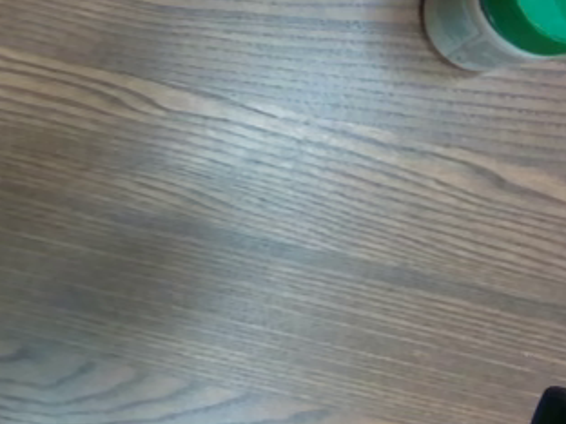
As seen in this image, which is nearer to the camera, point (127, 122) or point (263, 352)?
point (127, 122)

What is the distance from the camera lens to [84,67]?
1.009 ft

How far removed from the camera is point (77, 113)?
1.016 ft

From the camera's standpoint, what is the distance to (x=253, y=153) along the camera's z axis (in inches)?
13.03

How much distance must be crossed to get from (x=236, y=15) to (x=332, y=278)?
15.6cm

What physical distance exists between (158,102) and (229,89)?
3.9 cm

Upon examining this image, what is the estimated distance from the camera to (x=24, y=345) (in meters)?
0.318

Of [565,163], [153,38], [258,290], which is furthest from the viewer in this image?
[565,163]

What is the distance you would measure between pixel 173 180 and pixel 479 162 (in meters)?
0.173

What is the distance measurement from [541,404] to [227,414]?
272 millimetres

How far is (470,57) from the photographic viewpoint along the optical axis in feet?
1.054

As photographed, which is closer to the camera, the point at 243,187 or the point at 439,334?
the point at 243,187

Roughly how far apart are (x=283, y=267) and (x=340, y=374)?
7.3cm

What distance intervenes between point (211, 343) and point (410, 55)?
19.6 cm

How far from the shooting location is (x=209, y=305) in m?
0.336

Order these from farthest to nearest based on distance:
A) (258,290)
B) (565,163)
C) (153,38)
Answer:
1. (565,163)
2. (258,290)
3. (153,38)

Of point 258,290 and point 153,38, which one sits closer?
point 153,38

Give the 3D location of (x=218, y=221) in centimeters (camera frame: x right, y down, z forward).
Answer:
(-3.7, 0.6, 33.2)

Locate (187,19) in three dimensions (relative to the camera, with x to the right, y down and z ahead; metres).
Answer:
(-0.052, -0.105, 0.316)

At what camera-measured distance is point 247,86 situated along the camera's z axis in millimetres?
326

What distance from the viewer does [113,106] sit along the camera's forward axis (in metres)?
0.313

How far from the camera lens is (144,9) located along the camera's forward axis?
0.311 metres

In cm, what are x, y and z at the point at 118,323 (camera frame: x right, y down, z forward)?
(-9.4, 6.4, 32.7)
